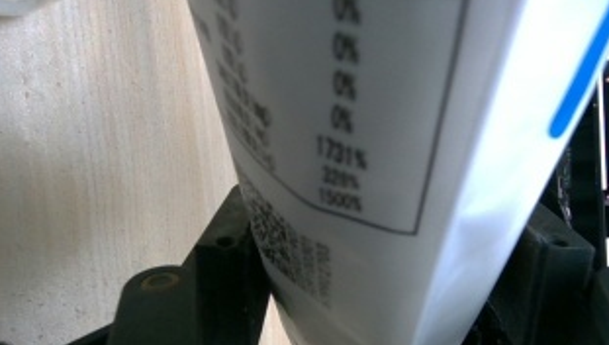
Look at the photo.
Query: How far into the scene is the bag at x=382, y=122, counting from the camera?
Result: 42 millimetres or so.
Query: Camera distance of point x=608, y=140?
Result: It's 1140 millimetres away.
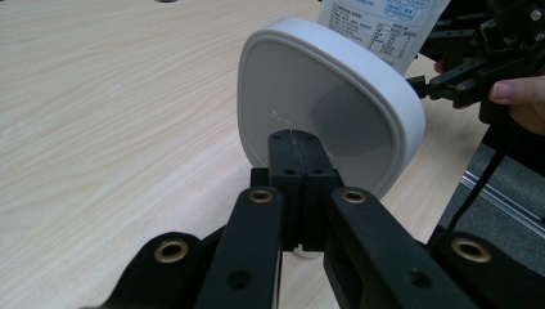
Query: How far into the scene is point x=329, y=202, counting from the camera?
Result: 77 millimetres or so.
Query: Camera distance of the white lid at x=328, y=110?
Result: It's 90 millimetres away.
